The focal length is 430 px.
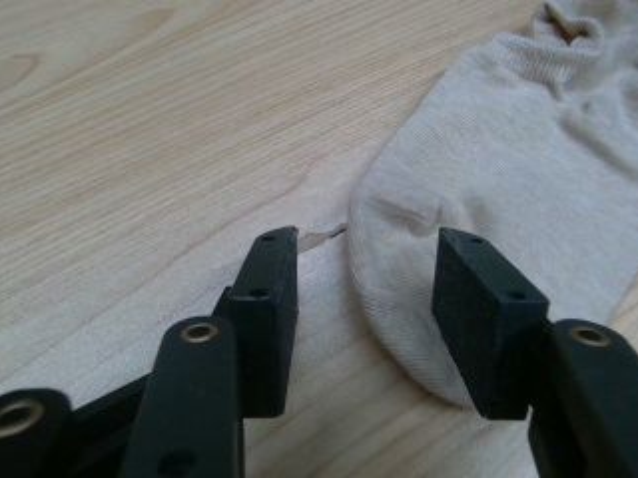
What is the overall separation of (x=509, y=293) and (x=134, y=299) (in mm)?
88

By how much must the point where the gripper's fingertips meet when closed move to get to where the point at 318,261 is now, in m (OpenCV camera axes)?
(-0.011, -0.001, 0.002)

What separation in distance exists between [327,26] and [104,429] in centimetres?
15.6

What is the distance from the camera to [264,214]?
125mm

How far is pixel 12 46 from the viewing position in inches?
6.01

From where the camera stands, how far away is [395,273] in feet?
0.326

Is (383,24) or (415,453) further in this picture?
(383,24)

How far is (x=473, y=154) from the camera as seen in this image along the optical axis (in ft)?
0.415

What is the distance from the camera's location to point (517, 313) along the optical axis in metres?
0.068

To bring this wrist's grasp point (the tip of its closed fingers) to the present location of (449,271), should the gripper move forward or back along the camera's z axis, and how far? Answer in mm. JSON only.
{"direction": "back", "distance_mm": 25}

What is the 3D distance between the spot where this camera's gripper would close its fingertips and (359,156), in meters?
0.041

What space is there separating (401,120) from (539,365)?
9.8cm

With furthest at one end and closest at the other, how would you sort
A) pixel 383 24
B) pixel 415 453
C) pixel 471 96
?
pixel 383 24, pixel 471 96, pixel 415 453

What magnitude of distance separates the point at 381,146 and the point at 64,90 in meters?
0.106

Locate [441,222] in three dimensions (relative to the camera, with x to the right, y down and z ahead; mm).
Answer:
(31, -4, 110)

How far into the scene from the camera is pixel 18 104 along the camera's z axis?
14.0cm

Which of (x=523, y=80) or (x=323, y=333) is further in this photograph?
(x=523, y=80)

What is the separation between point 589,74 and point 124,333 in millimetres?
172

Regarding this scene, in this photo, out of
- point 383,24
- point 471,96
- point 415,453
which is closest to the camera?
point 415,453

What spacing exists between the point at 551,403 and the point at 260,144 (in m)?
0.106

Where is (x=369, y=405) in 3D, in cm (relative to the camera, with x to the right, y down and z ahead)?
(1.2, 3.9, 10.1)

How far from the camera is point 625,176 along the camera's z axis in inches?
5.43

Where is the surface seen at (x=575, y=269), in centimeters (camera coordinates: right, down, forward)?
(6.3, 0.8, 10.4)

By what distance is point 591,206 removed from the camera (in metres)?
0.132

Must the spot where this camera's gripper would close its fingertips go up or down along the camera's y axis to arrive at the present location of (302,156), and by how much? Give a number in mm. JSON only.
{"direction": "up", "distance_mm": 33}

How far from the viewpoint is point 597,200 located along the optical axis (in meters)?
0.133

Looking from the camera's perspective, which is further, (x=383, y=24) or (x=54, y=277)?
(x=383, y=24)
